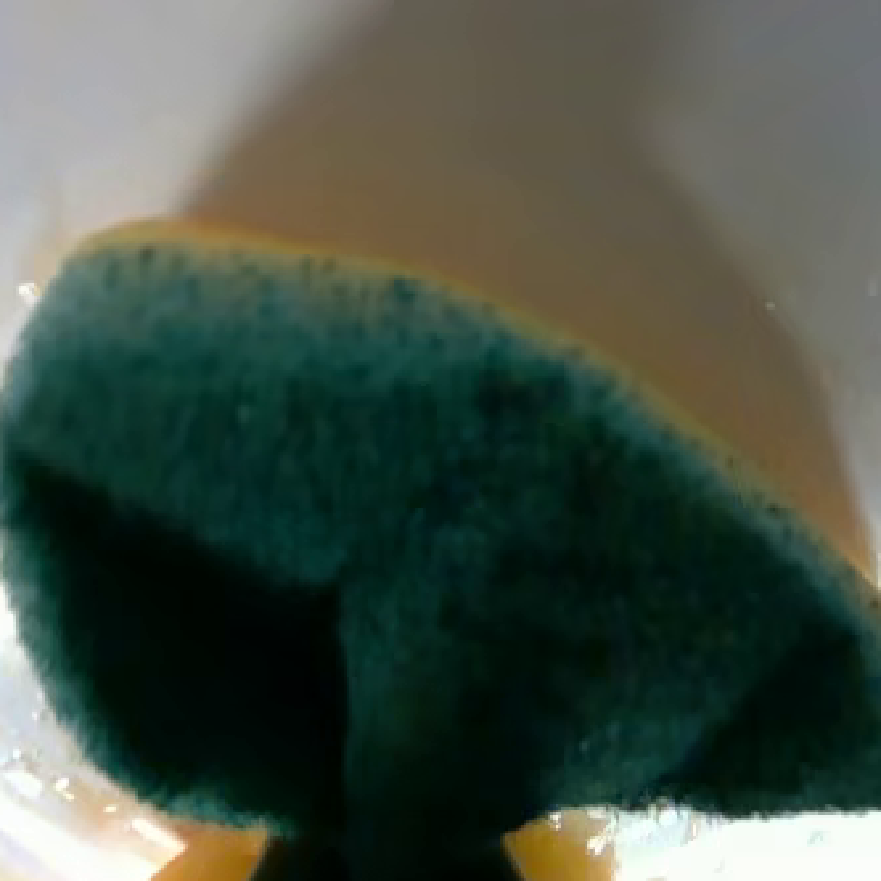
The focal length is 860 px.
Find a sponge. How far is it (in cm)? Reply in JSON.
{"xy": [427, 607], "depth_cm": 7.1}
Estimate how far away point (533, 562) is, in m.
0.071
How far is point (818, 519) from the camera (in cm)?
7.7
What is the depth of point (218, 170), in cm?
6.7
